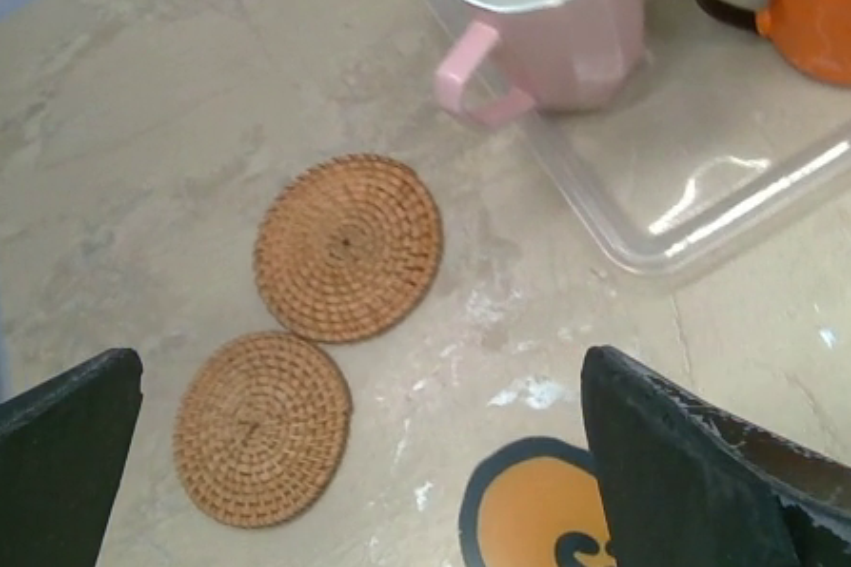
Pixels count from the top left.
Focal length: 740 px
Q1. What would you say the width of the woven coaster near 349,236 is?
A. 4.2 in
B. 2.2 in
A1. A. 4.2 in

